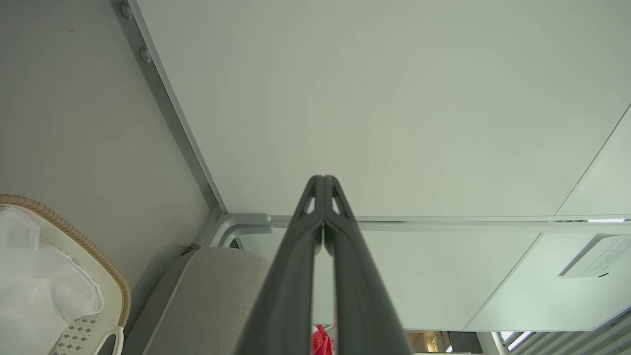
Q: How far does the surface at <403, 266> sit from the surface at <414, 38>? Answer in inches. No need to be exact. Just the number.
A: 30
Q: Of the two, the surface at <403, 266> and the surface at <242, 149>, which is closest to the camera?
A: surface at <242, 149>
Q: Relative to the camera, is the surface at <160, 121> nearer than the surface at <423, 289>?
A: yes
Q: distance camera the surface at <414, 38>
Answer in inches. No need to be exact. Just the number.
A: 20
